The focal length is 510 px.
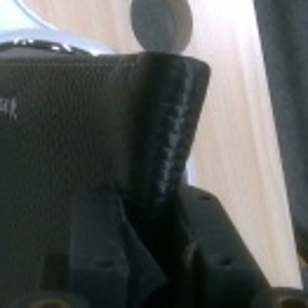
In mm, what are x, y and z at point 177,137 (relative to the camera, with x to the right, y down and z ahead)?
(4, -3, 96)

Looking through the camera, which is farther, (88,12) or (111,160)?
(88,12)

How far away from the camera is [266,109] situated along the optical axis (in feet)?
1.309

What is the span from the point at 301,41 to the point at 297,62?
0.061 m

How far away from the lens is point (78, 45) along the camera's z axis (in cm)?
18.7

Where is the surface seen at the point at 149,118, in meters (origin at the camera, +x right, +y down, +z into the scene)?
(-0.001, -0.006, 0.095)

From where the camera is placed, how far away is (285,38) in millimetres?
1434

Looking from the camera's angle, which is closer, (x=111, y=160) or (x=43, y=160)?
(x=111, y=160)

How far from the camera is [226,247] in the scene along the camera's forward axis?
0.082m

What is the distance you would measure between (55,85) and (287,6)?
1406mm

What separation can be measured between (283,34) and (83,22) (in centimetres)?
120.9

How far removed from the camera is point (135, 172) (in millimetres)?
96

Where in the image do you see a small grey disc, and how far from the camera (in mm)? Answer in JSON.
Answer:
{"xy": [160, 17], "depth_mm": 346}

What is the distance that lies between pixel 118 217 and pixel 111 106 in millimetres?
24

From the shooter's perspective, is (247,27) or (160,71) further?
(247,27)

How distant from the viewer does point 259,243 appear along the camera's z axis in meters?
0.396

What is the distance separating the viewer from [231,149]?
0.378 m

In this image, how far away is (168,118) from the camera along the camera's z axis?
9.5cm
